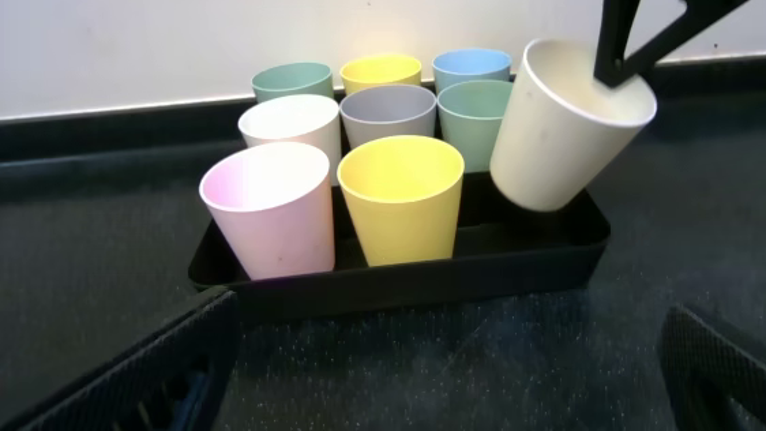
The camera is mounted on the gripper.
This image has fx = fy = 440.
For horizontal centring in the image, the white cup @ x=574, y=119 has to move to the left.
the location of the white cup @ x=574, y=119 relative to the yellow cup @ x=401, y=171, in camera left/right, up/down, forward/back: 89 mm right, 23 mm up and 80 mm back
Left/right direction to push the yellow cup @ x=401, y=171 to the black tray @ x=547, y=262: right.
In image terms, the vertical direction the yellow cup @ x=401, y=171 must move to reach the black tray @ x=547, y=262 is down.
